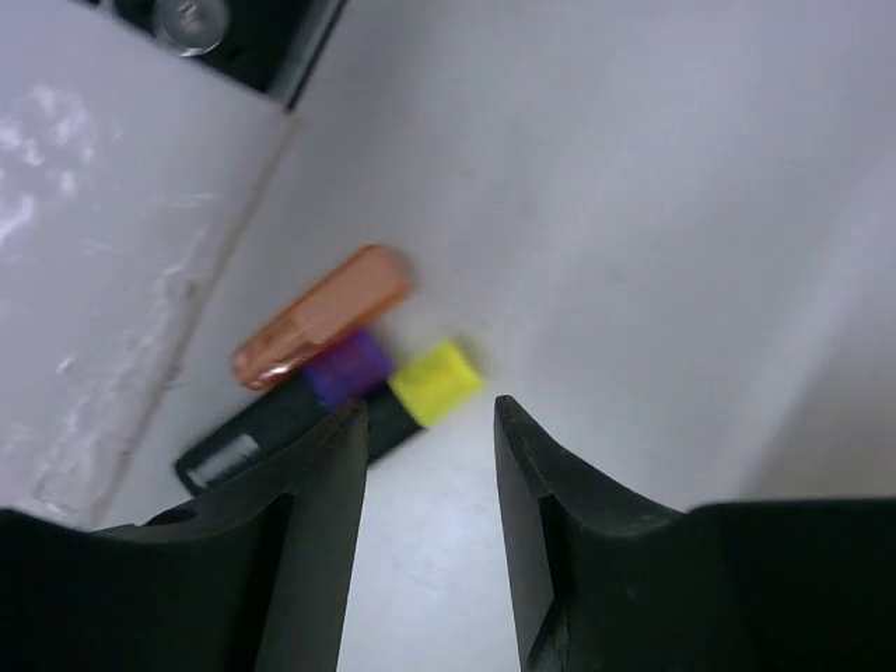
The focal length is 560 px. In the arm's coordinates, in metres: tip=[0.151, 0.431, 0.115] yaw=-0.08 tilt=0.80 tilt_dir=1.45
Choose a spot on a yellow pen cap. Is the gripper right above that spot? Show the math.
Yellow pen cap: at (436, 380)
Where the gripper would land: (430, 370)
Offset right in the picture: about 0.002 m
Offset up in the picture: about -0.005 m
Picture right, in the arm's axes = (cos(yaw), sin(yaw)) = (cos(-0.08), sin(-0.08)) = (0.997, -0.080)
Picture up, in the arm's axes = (-sin(yaw), cos(yaw)) = (0.080, 0.997)
Move = offset right * picture right + offset up * picture up = 0.002 * (0.997, -0.080) + (-0.005) * (0.080, 0.997) = (0.002, -0.005) m
Target = tip + move = (0.151, 0.431) + (0.002, -0.005) = (0.153, 0.426) m
Length of the move = sqrt(0.002^2 + (-0.005)^2) = 0.005 m
Lined up (within 0.02 m)? 0.005 < 0.02, so yes
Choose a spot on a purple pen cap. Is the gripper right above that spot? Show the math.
Purple pen cap: at (347, 367)
Where the gripper would land: (430, 370)
Offset right in the picture: about -0.035 m
Offset up in the picture: about 0.002 m
Picture right, in the arm's axes = (cos(yaw), sin(yaw)) = (cos(-0.08), sin(-0.08)) = (0.997, -0.080)
Picture up, in the arm's axes = (-sin(yaw), cos(yaw)) = (0.080, 0.997)
Move = offset right * picture right + offset up * picture up = -0.035 * (0.997, -0.080) + 0.002 * (0.080, 0.997) = (-0.035, 0.005) m
Target = tip + move = (0.151, 0.431) + (-0.035, 0.005) = (0.116, 0.436) m
Length of the move = sqrt((-0.035)^2 + 0.005^2) = 0.035 m
Lined up (within 0.02 m)? 0.035 >= 0.02, so no
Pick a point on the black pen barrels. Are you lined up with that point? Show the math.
Black pen barrels: at (259, 437)
Where the gripper would land: (430, 370)
Offset right in the picture: about -0.073 m
Offset up in the picture: about -0.027 m
Picture right, in the arm's axes = (cos(yaw), sin(yaw)) = (cos(-0.08), sin(-0.08)) = (0.997, -0.080)
Picture up, in the arm's axes = (-sin(yaw), cos(yaw)) = (0.080, 0.997)
Move = offset right * picture right + offset up * picture up = -0.073 * (0.997, -0.080) + (-0.027) * (0.080, 0.997) = (-0.075, -0.021) m
Target = tip + move = (0.151, 0.431) + (-0.075, -0.021) = (0.076, 0.410) m
Length of the move = sqrt((-0.075)^2 + (-0.021)^2) = 0.078 m
Lined up (within 0.02 m)? 0.078 >= 0.02, so no
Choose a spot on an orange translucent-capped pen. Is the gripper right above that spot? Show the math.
Orange translucent-capped pen: at (322, 315)
Where the gripper would land: (430, 370)
Offset right in the picture: about -0.045 m
Offset up in the picture: about 0.023 m
Picture right, in the arm's axes = (cos(yaw), sin(yaw)) = (cos(-0.08), sin(-0.08)) = (0.997, -0.080)
Picture up, in the arm's axes = (-sin(yaw), cos(yaw)) = (0.080, 0.997)
Move = offset right * picture right + offset up * picture up = -0.045 * (0.997, -0.080) + 0.023 * (0.080, 0.997) = (-0.043, 0.027) m
Target = tip + move = (0.151, 0.431) + (-0.043, 0.027) = (0.108, 0.458) m
Length of the move = sqrt((-0.043)^2 + 0.027^2) = 0.051 m
Lined up (within 0.02 m)? 0.051 >= 0.02, so no
